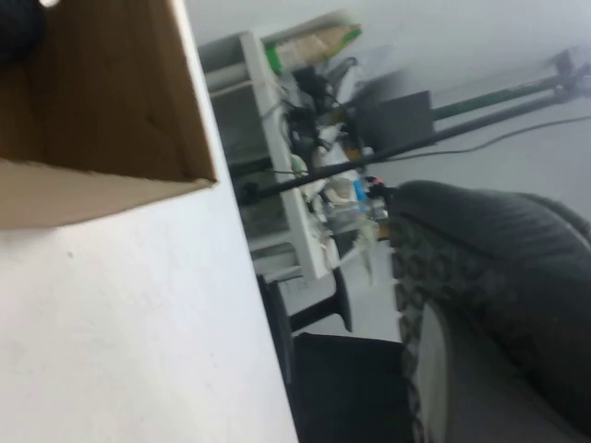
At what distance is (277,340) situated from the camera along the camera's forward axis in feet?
4.21

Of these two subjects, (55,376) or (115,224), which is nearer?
(55,376)

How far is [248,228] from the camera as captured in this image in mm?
2326

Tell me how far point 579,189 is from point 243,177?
1.36 meters

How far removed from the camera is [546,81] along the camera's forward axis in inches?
91.15

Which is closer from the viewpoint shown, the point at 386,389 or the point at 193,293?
the point at 193,293

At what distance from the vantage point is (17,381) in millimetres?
336

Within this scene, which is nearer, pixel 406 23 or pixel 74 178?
pixel 74 178

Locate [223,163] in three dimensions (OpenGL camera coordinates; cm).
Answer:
(-9.8, 10.1, -80.5)

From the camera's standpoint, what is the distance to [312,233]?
4.396ft

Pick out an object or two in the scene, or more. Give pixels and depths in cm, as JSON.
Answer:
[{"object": "box", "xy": [112, 111], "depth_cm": 39.6}]

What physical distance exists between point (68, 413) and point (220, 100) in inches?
43.39

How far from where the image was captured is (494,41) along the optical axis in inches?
73.15

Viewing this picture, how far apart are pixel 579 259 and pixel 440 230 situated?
0.03 m

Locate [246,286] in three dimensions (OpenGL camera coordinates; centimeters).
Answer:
(-6.3, -7.2, -76.6)

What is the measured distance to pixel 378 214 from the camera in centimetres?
132.8

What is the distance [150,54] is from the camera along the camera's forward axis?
1.266 ft

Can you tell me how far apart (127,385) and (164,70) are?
0.24 metres
